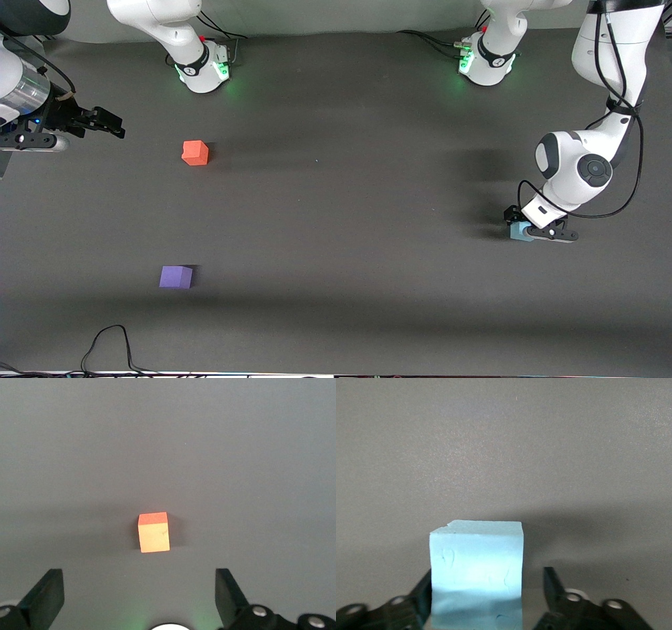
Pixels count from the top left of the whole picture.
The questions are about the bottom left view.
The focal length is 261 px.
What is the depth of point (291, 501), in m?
0.561
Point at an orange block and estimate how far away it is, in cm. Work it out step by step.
Location: (154, 533)
Endpoints: (152, 512), (155, 551)
Size in pixels = √((155 - 152)² + (551 - 512)²) = 39 px
Real size ≈ 8.2 cm
Distance from the camera = focal length × real size / size in pixels = 261 × 8.2 / 39 = 54.9 cm
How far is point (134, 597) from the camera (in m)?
0.628
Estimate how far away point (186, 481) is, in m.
0.551
